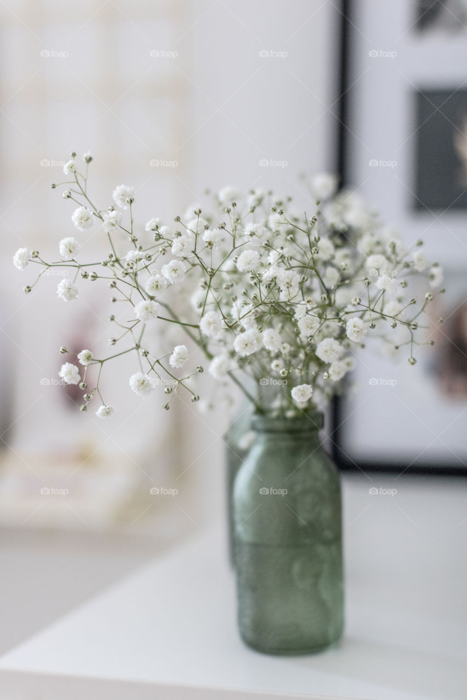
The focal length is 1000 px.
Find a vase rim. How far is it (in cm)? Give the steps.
Location: (287, 423)
Edge pixels: (251, 424), (323, 422)
Size in pixels = sqrt((323 - 251)**2 + (424 - 422)**2) = 72 px
True size ~ 3.3 cm
Distance = focal length * true size / size in pixels = 1000 * 3.3 / 72 = 45.8 cm
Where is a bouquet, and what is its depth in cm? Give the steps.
Location: (241, 293)
Edge pixels: (27, 286), (441, 290)
Size in pixels = sqrt((441 - 27)**2 + (290 - 286)**2) = 414 px
True size ~ 18.7 cm
Distance = focal length * true size / size in pixels = 1000 * 18.7 / 414 = 45.2 cm
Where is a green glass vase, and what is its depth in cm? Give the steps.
Location: (288, 539)
Edge pixels: (286, 419), (290, 652)
Size in pixels = sqrt((290 - 286)**2 + (652 - 419)**2) = 233 px
True size ~ 10.5 cm
Distance = focal length * true size / size in pixels = 1000 * 10.5 / 233 = 45.1 cm
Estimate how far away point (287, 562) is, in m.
0.449
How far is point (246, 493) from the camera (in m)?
0.456
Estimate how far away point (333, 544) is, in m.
0.457
